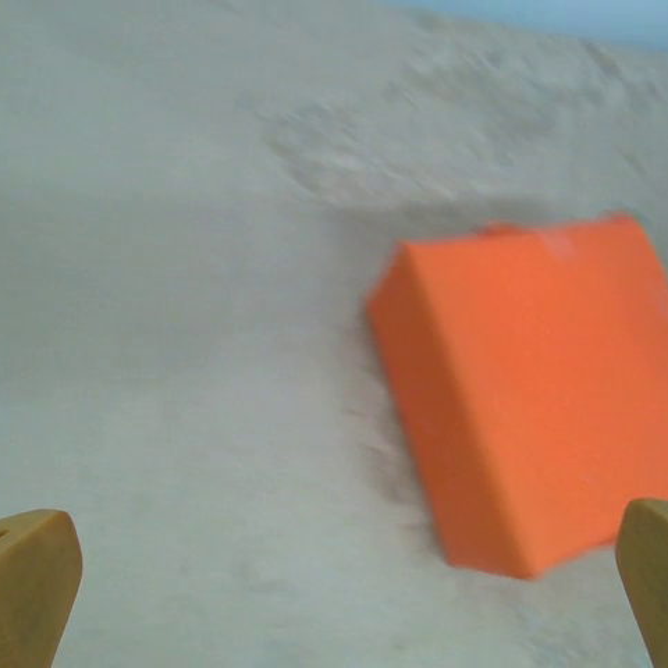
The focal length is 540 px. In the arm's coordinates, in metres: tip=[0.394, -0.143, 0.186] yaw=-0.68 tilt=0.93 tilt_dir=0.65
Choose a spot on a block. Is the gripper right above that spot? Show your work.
Block: pixel (558, 390)
Spot straight below the gripper: (221, 562)
Gap right in the picture ≈ 0.134 m
Gap up in the picture ≈ 0.071 m
Picture right, in the arm's axes = (cos(yaw), sin(yaw)) = (cos(-0.68), sin(-0.68)) = (0.778, -0.629)
Picture up, in the arm's axes = (-sin(yaw), cos(yaw)) = (0.629, 0.778)
Move = gap right × picture right + gap up × picture up = 0.134 × (0.778, -0.629) + 0.071 × (0.629, 0.778) = (0.149, -0.029) m
New position = tip + move = (0.394, -0.143) + (0.149, -0.029) = (0.543, -0.172) m
Distance to move = √(0.149² + (-0.029)²) = 0.152 m
Lined up (within 0.02 m)? 0.152 ≥ 0.02, so no
